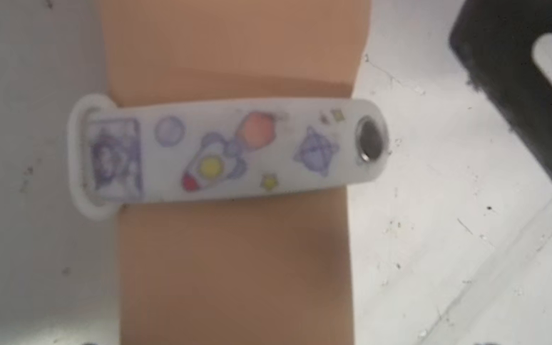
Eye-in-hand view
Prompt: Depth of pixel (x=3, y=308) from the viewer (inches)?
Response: Somewhere near 4.6 inches.

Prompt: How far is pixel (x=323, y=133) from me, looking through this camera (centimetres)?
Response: Close to 8.3 centimetres.

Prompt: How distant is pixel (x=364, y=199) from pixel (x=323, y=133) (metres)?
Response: Close to 0.084 metres.

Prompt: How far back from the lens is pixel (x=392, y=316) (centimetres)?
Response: The depth is 18.4 centimetres.

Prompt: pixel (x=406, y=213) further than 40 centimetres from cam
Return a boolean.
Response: false

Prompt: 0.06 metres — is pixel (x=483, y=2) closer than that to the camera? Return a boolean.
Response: false

